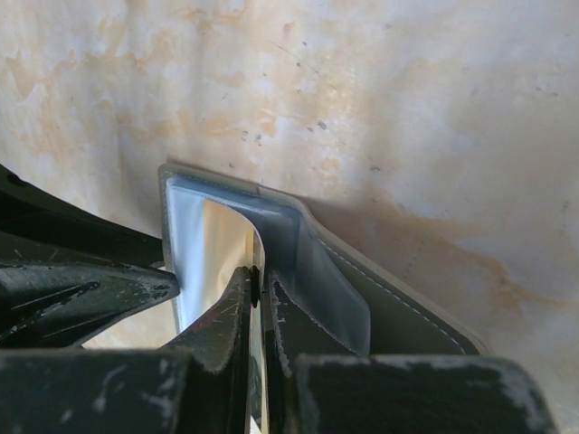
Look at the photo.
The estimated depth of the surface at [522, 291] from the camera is 4 in.
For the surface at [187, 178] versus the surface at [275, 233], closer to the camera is the surface at [275, 233].
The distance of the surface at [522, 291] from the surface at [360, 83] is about 3 in.
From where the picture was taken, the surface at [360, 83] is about 5 in away.
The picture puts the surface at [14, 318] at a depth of 6 in.
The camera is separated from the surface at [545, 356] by 4 in.
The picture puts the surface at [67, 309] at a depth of 6 in.
